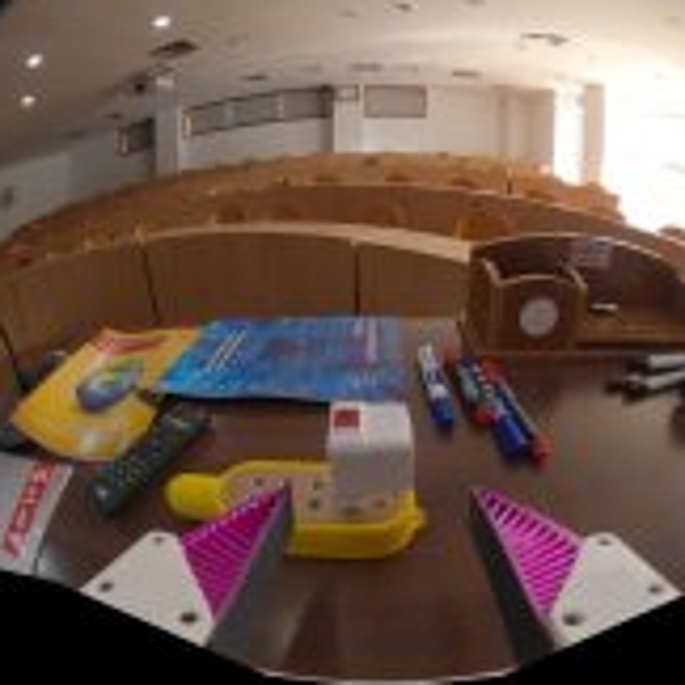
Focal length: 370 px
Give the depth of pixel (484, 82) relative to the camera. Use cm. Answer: About 472.4 centimeters from the camera.
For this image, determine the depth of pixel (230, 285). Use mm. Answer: Pixel (230, 285) sits about 2237 millimeters away.
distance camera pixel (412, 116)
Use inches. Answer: Roughly 226.0 inches from the viewpoint.
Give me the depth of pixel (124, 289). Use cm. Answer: 250.6 centimeters or so.
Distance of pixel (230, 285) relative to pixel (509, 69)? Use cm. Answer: Just about 472.9 centimeters.
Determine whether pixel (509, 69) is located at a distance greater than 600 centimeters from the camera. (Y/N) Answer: N
